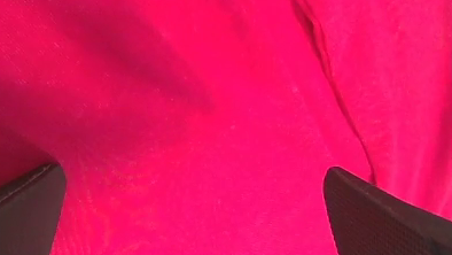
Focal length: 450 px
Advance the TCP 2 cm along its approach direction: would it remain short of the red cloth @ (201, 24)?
Yes.
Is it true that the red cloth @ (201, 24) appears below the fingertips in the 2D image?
No.
